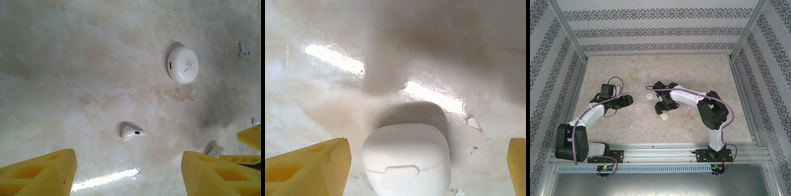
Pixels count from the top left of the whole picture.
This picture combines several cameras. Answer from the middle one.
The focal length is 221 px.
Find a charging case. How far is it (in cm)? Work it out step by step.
Position in the image: (406, 161)
Opposite edges: (362, 160), (449, 160)
Span in the image = 449 - 362 = 87 px
True span: about 4.3 cm
Distance = focal length * true span / span in the image = 221 * 4.3 / 87 = 10.9 cm
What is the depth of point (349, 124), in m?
0.125
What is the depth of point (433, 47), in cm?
10.4
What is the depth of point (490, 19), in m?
0.097
